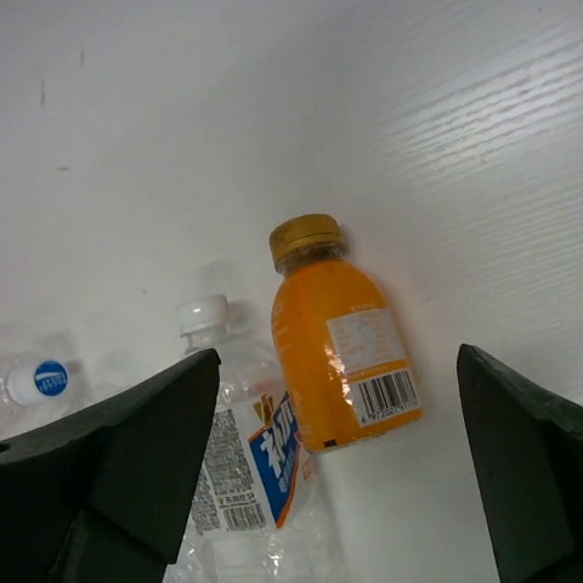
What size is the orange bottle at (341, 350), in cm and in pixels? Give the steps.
True size: about 12.1 cm
Edge pixels: (301, 215), (367, 438)
Size in the image = sqrt((367 - 301)^2 + (438 - 215)^2) = 233 px
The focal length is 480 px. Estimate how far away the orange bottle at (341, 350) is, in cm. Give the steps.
Depth = focal length * true size / size in the image = 480 * 12.1 / 233 = 24.9 cm
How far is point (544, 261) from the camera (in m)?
0.257
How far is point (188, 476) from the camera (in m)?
0.122
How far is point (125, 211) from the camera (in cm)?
33.5
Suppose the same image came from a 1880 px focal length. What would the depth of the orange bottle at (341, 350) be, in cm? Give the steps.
Depth = focal length * true size / size in the image = 1880 * 12.1 / 233 = 97.6 cm
